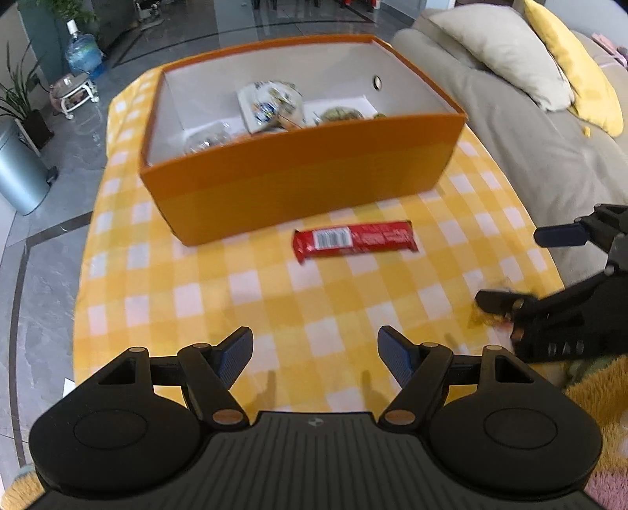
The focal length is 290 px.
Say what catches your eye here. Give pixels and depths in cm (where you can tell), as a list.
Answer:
- grey bin (18, 173)
- water bottle (84, 55)
- yellow checked tablecloth (243, 298): 25.6 cm
- red snack bar (355, 240): 26.9 cm
- yellow fluffy fabric (601, 392)
- orange box (298, 177): 23.9 cm

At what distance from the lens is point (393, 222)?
28.1 centimetres

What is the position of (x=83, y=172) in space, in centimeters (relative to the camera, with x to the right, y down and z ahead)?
(-95.8, -36.9, 88.7)

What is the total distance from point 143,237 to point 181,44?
208.7cm

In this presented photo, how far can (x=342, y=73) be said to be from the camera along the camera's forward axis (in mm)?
359

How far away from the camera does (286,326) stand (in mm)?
246

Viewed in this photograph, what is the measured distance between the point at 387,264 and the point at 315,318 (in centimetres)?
8.6

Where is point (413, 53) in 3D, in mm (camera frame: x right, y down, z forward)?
(288, -611, 661)

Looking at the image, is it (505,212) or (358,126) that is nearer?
(358,126)

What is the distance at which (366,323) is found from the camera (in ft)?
0.82

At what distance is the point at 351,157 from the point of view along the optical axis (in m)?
0.24

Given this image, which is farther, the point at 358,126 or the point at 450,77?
the point at 450,77

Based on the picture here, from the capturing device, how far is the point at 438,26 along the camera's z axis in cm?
53.7

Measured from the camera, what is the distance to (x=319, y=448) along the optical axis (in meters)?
0.05

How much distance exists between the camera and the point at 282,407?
0.705 ft

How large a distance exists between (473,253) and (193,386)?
0.971ft

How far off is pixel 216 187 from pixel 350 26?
7.296ft

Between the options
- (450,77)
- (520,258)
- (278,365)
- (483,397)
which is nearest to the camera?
(483,397)
